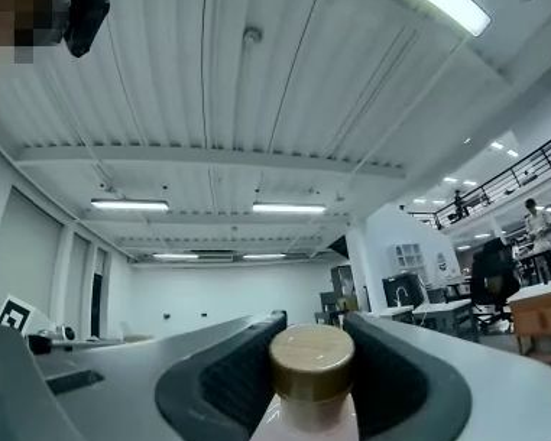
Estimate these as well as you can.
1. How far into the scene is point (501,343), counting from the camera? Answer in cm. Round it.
144 cm
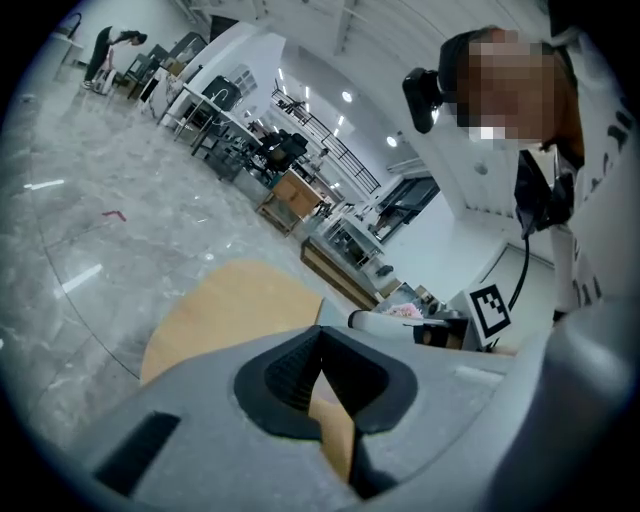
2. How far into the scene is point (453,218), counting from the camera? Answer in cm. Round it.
266 cm
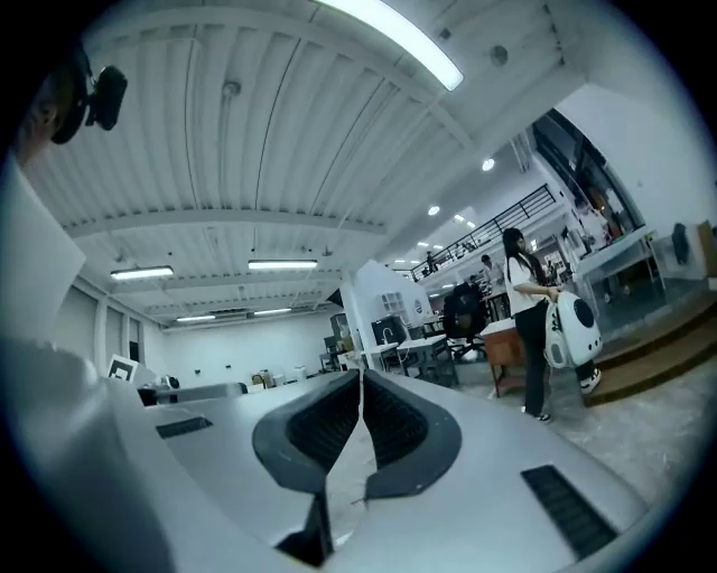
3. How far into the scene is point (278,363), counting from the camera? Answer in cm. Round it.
468 cm
